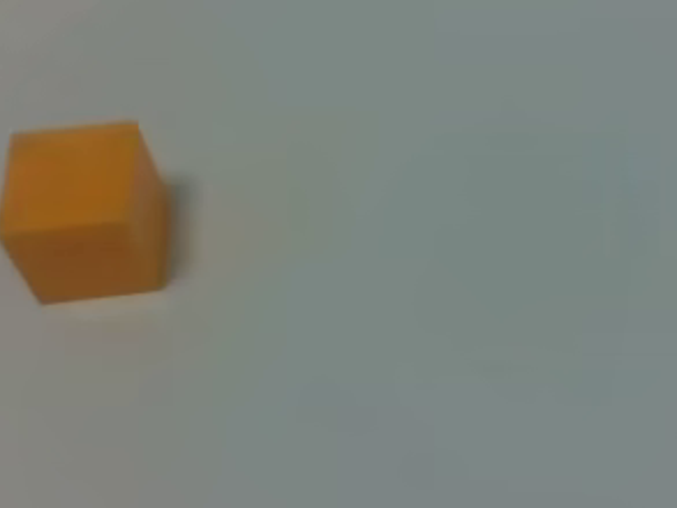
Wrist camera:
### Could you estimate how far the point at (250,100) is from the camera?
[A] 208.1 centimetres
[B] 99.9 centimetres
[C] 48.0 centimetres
[C]

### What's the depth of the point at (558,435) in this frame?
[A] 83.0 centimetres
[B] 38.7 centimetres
[B]

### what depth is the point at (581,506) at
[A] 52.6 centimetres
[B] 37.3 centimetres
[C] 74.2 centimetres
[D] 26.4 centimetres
[B]

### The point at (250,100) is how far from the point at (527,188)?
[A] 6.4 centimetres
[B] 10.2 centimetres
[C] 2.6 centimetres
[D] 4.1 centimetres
[B]

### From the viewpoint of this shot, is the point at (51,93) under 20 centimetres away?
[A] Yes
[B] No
[B]

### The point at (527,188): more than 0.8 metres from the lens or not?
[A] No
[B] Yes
[A]

